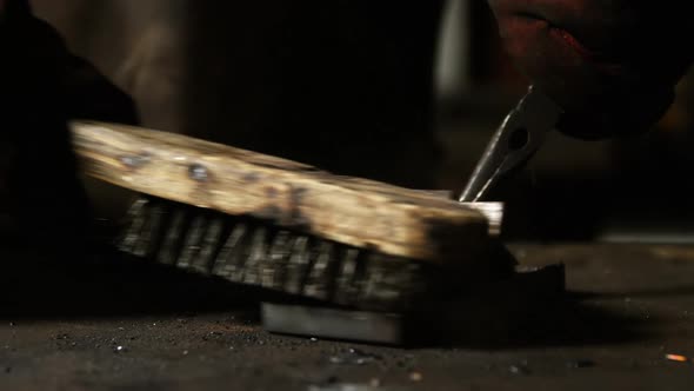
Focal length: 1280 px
**closest to cam between the metal tongs at (513, 143) and the brush head at (293, 260)?
A. the brush head
B. the metal tongs**
A

**Guess how far the wooden brush handle at (282, 192) is from the lens.
A. 179.5 cm
B. 102.5 cm
C. 58.5 cm**
C

**What's the physical length of the wooden brush handle at (282, 192)?
A. 19.3 cm
B. 36.0 cm
C. 10.4 cm**
A

**How far does the brush head at (293, 260) extend at its longest?
A. 17.7 cm
B. 8.6 cm
C. 4.2 cm**
A

**Between the brush head at (293, 260) and the wooden brush handle at (282, 192), what's the distance?
A. 32.6 cm
B. 15.0 cm
C. 3.2 cm
D. 6.9 cm**
C

